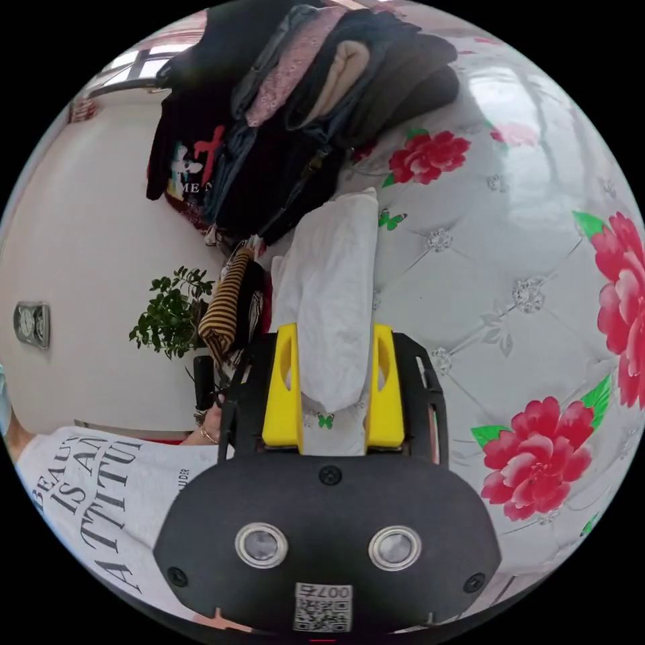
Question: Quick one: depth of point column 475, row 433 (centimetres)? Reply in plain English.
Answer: Point column 475, row 433 lies at roughly 12.7 centimetres from the camera.

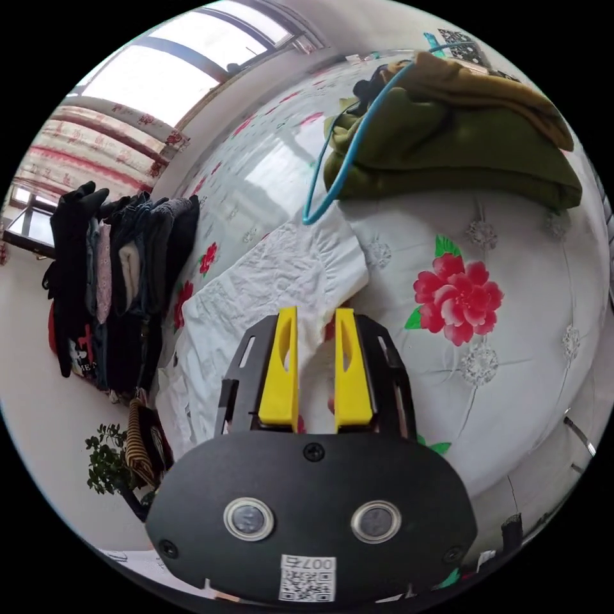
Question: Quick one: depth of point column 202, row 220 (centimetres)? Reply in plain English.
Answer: Point column 202, row 220 lies at roughly 48.2 centimetres from the camera.

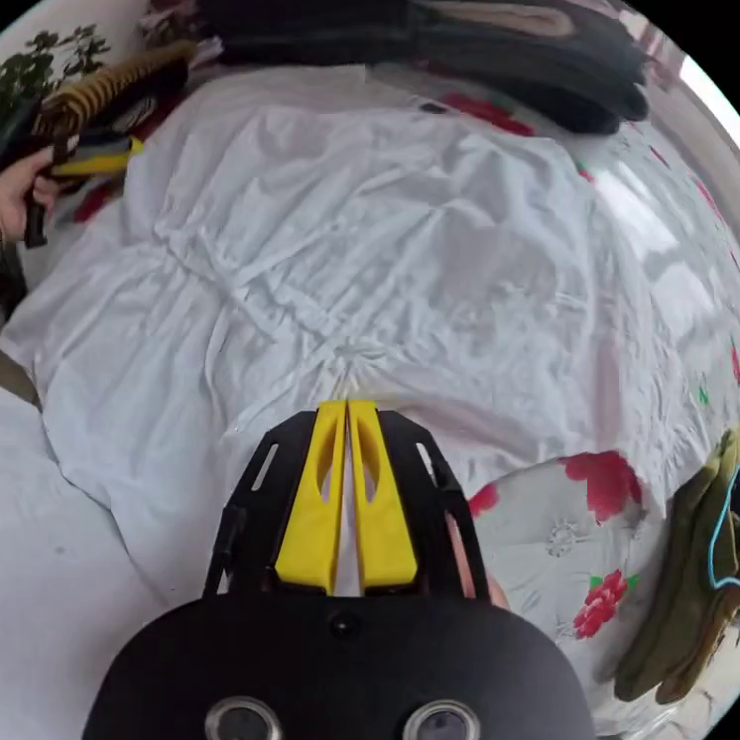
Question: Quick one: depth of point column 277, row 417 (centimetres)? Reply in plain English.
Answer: Point column 277, row 417 lies at roughly 17.0 centimetres from the camera.

